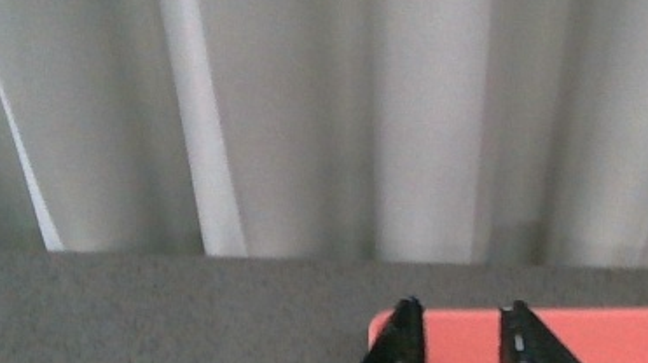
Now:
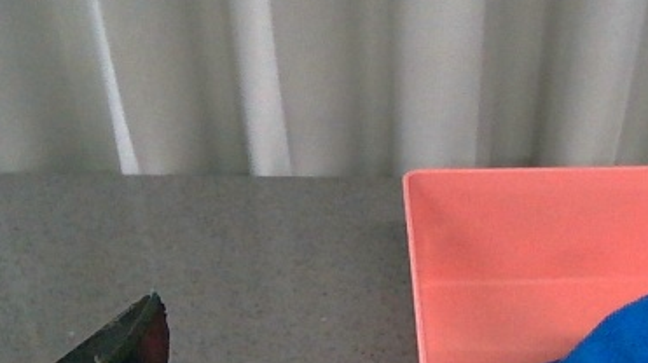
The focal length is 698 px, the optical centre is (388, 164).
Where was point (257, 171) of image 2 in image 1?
[206, 249]
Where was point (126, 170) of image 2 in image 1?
[49, 244]
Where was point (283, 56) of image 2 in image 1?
[231, 123]
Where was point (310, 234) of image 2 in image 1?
[261, 350]
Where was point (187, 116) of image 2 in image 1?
[120, 182]
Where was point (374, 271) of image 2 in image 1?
out of view
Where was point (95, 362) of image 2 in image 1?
on the gripper
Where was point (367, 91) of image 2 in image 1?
[340, 157]
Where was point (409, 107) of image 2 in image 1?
[391, 180]
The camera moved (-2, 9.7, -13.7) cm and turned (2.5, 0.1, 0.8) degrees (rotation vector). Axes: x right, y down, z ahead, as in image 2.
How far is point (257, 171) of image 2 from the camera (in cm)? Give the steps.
Match in image 1: (206, 249)
Lens distortion: small
Corrected for the turn = (206, 249) rotated by (-2.5, -0.1, -0.8) degrees = (205, 283)
Shift in y = 283 − 171 = 112 px
Pixels from centre = 283 − 164 = 119 px
Depth = (focal length × move down − pixels from centre × move ahead) ÷ shift = (698 × 9.7 − 119 × (-13.7)) ÷ 112 = (6770.6 − (-1630.3)) ÷ 112 = 8400.9 ÷ 112 = 75.0 cm
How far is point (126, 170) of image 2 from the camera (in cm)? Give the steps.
Match in image 1: (49, 244)
Lens distortion: small
Corrected for the turn = (49, 244) rotated by (-2.5, -0.1, -0.8) degrees = (47, 280)
Shift in y = 280 − 170 = 110 px
Pixels from centre = 280 − 164 = 116 px
Depth = (focal length × move down − pixels from centre × move ahead) ÷ shift = (698 × 9.7 − 116 × (-13.7)) ÷ 110 = (6770.6 − (-1589.2)) ÷ 110 = 8359.8 ÷ 110 = 76.0 cm
